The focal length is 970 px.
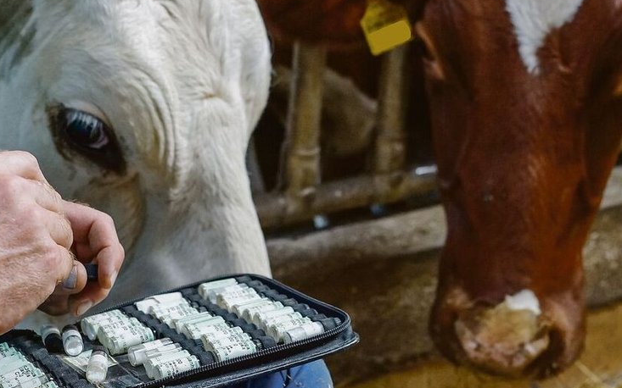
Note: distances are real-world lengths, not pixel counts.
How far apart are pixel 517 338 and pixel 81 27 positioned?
119 cm

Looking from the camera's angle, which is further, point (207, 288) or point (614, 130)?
point (614, 130)

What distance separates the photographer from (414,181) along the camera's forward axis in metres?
2.79

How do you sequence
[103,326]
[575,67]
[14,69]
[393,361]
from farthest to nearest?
[393,361], [575,67], [14,69], [103,326]

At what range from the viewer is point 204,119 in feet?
4.98

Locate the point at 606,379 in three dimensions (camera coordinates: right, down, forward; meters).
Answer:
(0.90, 0.57, 2.96)

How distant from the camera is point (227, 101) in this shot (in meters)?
1.56

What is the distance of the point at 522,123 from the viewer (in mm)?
2097

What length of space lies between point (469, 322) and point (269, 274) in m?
0.71

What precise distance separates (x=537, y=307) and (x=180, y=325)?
114 cm

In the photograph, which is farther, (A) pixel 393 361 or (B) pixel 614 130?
(A) pixel 393 361

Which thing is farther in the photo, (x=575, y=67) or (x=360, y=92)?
(x=360, y=92)

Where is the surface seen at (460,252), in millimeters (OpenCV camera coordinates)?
(350, 136, 2274)

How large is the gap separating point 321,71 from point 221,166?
3.50ft

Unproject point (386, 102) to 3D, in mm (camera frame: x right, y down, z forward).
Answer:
(212, -258, 2730)

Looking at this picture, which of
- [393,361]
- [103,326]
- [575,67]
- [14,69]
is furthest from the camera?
[393,361]

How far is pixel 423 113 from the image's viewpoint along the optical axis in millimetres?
3274

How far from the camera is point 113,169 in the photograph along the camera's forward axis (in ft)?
4.95

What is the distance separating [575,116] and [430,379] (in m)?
0.96

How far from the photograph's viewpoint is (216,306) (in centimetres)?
132

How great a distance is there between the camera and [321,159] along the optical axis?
10.4ft

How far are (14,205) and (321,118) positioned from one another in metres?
2.14

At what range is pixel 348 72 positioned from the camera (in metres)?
3.07
